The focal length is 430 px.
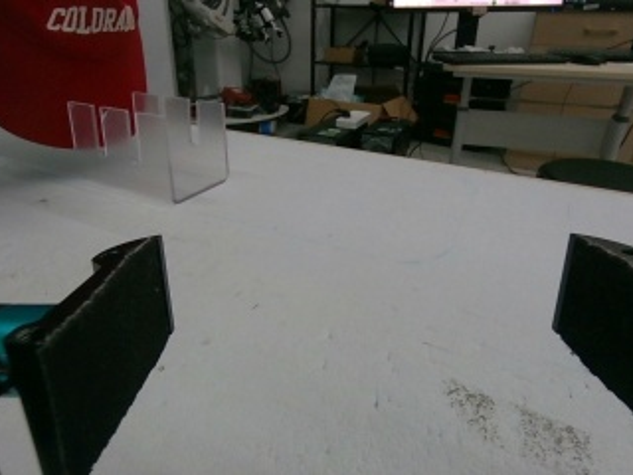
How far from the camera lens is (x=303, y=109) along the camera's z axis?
3.255 metres

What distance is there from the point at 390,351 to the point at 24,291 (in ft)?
0.650

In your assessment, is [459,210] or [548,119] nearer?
[459,210]

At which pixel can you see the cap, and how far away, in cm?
(46, 68), 32.5 cm

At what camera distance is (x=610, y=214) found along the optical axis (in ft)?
1.124

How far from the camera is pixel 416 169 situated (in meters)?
0.428

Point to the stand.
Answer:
[179,149]

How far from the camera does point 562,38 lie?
2305 millimetres

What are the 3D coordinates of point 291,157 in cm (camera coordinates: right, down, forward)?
(-2.6, -8.5, 45.4)

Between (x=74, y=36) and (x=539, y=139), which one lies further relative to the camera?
(x=539, y=139)

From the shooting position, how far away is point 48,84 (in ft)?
1.087

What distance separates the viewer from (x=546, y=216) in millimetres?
337

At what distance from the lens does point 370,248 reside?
28.6cm

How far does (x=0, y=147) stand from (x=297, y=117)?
9.927 feet

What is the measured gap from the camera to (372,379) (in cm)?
18.4

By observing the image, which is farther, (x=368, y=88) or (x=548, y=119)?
(x=368, y=88)

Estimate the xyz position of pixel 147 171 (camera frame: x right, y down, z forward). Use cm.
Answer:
(-13.3, -5.2, 33.6)

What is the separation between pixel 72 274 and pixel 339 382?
0.172 m

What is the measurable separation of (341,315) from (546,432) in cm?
10.1
